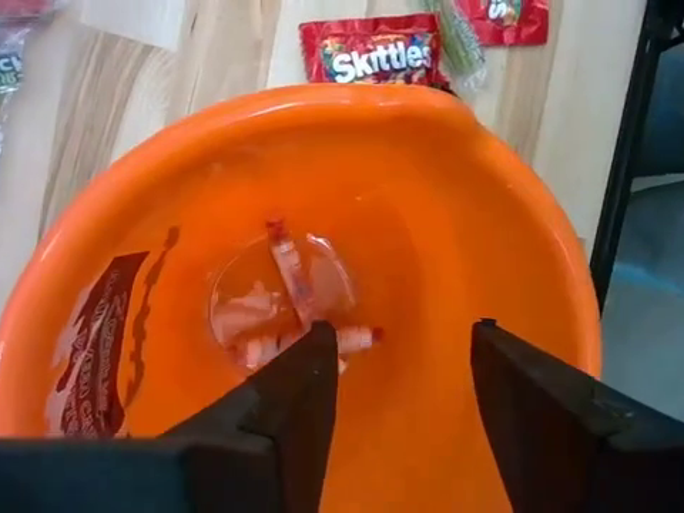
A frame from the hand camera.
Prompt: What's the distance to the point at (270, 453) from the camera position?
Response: 0.056m

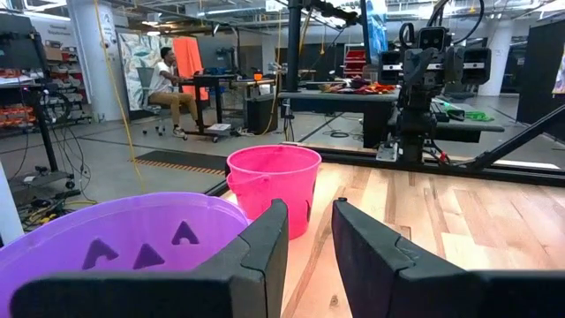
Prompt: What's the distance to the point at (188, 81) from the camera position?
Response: 4.274m

